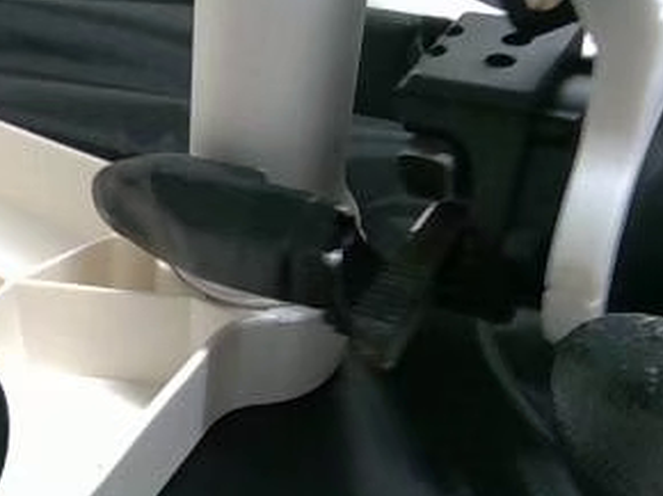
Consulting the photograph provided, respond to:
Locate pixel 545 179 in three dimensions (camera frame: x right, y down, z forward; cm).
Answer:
(3.9, -1.3, 18.1)

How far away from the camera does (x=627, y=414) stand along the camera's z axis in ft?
0.294

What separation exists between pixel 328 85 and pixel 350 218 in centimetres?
3.1

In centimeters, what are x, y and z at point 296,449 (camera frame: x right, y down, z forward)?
(-0.8, 4.6, 21.1)

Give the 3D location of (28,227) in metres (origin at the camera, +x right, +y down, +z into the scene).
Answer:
(-0.079, -0.006, 0.237)

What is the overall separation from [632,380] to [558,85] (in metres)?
0.103

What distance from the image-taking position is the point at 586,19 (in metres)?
0.164

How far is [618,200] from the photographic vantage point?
16.5 cm

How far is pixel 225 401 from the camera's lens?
0.699 ft

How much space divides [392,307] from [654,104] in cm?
5.7

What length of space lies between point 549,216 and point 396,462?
0.065 meters

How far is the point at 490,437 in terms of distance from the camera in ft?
0.698

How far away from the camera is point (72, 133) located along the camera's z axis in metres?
0.298

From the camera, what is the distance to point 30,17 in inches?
13.81

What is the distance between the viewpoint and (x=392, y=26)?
0.219m

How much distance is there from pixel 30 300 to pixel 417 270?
0.085m

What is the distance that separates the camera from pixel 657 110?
0.168 meters

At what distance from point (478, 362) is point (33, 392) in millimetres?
107
